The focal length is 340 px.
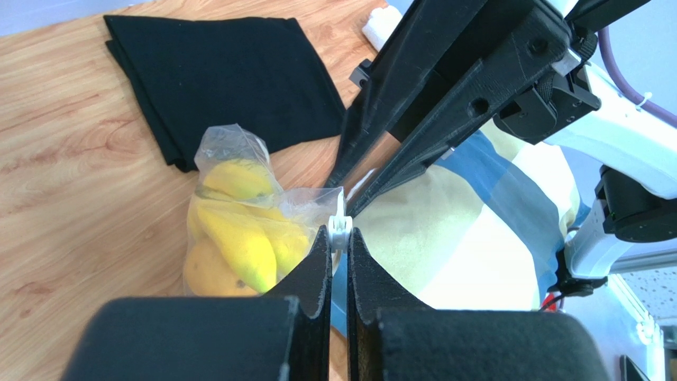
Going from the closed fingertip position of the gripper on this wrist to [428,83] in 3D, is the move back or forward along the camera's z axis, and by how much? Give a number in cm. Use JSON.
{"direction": "forward", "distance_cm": 2.7}

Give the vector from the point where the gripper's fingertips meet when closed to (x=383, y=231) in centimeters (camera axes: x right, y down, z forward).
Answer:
(4.6, 2.3, 23.7)

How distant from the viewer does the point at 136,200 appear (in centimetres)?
37.9

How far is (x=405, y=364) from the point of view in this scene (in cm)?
3.1

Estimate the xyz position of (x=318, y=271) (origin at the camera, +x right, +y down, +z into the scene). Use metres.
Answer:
(-0.007, 0.022, 0.097)

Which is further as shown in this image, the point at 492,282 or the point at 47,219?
the point at 492,282

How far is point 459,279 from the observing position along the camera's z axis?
15.26 inches

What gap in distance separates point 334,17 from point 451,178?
16.86 inches

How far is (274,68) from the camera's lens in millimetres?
529

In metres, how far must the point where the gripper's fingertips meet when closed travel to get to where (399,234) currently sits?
0.245

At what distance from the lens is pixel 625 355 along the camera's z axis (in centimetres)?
81.2

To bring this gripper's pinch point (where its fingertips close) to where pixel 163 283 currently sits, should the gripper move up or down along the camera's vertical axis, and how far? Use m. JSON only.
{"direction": "down", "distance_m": 0.078}

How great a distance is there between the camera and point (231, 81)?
481mm

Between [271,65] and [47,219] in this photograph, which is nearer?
[47,219]

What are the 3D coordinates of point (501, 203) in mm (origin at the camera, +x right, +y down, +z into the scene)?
(221, 14, 477)

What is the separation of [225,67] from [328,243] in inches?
17.28

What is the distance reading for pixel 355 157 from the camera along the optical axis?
6.19 inches

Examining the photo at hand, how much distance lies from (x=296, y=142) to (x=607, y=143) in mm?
370

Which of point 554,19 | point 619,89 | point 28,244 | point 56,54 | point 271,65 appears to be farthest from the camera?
point 271,65

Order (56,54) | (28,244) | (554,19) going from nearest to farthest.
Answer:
(554,19) < (28,244) < (56,54)

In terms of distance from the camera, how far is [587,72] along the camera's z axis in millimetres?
265

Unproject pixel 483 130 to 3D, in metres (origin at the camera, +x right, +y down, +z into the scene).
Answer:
(0.234, -0.106, 0.573)

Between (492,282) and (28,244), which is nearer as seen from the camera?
(28,244)

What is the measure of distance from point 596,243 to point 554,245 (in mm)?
54

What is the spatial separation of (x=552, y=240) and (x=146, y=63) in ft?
2.017

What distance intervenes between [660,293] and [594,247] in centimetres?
258.6

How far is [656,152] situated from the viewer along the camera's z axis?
298mm
